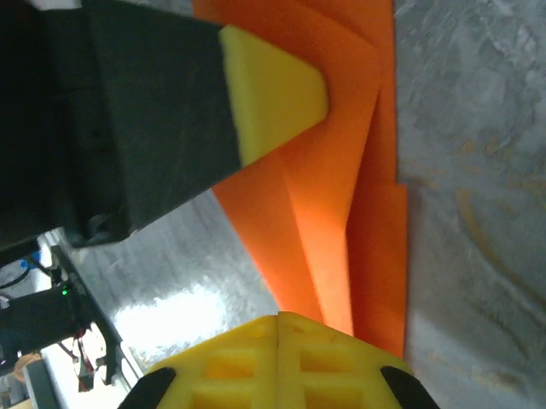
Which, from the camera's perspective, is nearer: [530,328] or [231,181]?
[530,328]

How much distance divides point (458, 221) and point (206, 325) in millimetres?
151

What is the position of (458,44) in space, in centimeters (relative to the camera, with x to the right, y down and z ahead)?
(4.5, -3.9, 8.1)

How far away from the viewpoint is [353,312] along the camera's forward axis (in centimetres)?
11.6

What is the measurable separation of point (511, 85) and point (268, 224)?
9.4 cm

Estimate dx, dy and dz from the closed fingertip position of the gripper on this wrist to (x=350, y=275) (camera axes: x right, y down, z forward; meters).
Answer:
(0.025, -0.011, 0.021)

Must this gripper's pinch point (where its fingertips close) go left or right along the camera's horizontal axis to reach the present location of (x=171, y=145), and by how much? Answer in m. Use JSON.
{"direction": "left", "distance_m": 0.027}

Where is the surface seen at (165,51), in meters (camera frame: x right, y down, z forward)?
(-0.026, -0.037, 0.080)

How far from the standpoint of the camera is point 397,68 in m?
0.093

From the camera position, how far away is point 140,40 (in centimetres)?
7.9

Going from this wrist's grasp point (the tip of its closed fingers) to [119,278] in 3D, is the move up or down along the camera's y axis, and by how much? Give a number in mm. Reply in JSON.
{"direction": "down", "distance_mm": 29}

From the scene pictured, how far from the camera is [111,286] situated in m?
0.308

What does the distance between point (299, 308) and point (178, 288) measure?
0.104m

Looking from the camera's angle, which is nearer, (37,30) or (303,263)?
(37,30)

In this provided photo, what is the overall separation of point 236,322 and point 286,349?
4.16 inches

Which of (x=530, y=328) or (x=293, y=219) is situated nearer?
(x=530, y=328)

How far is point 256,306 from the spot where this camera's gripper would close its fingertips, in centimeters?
6.4

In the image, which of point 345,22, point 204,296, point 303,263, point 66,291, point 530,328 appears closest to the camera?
point 530,328

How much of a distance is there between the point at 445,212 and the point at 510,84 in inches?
1.33

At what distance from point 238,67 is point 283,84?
1.5 centimetres

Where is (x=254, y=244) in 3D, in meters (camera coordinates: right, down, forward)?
(-0.009, 0.018, 0.149)

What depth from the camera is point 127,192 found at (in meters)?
0.085

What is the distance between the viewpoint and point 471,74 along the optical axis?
8.0cm

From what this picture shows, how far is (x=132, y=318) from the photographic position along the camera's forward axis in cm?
28.1

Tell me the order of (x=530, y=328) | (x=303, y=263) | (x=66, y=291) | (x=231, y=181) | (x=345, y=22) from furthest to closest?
(x=66, y=291), (x=231, y=181), (x=303, y=263), (x=345, y=22), (x=530, y=328)

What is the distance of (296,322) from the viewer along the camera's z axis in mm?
84

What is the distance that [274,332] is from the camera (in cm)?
7.8
